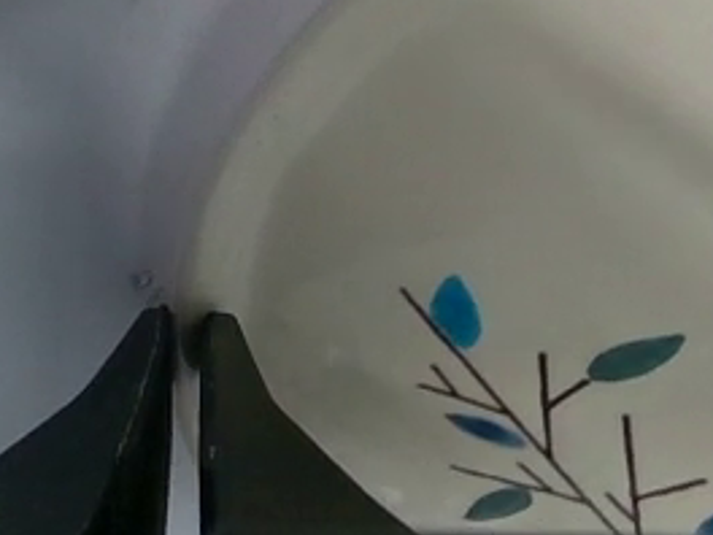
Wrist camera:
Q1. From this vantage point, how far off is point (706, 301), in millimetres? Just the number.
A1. 148

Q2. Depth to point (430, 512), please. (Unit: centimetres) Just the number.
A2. 16.0

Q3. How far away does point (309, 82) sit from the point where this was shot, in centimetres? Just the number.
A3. 12.7

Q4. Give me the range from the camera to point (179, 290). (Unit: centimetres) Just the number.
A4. 14.2

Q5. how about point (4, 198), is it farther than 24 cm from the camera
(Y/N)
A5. N.

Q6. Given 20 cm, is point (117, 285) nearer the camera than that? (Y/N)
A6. Y.

